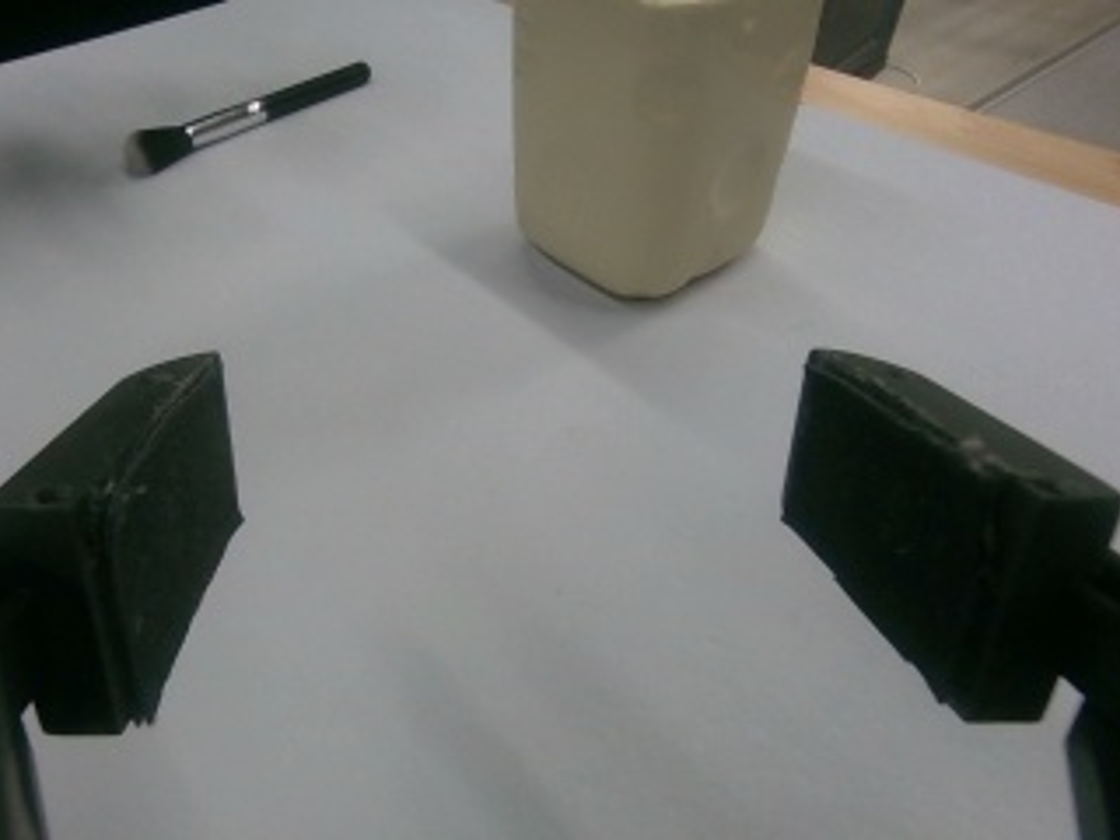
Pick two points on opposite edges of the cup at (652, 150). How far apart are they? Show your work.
Actual size ≈ 9.6 cm
Edges: (516, 150), (785, 150)
Size in pixels = 785 − 516 = 269 px
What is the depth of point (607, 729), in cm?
17.6
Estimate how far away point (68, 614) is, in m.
0.070
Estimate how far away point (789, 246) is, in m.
0.311
